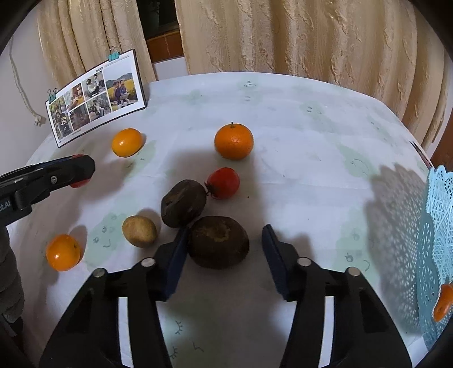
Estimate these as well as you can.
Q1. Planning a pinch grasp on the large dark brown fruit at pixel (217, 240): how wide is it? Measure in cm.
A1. 3.9

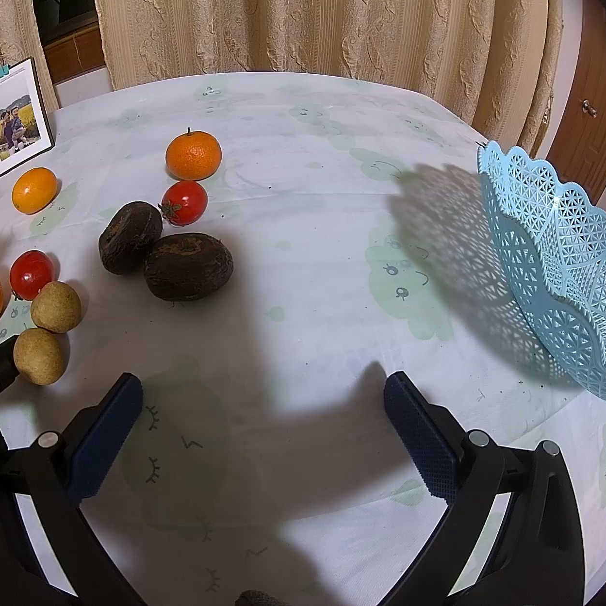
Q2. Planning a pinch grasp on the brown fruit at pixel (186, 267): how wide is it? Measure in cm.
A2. 4.0

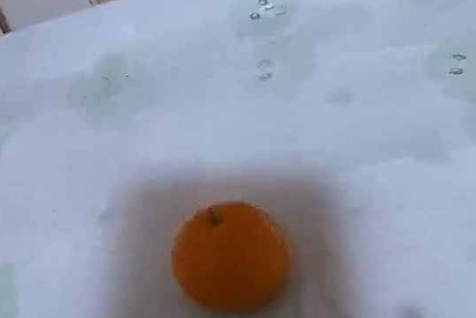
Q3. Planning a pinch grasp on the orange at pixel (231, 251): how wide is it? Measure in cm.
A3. 4.0

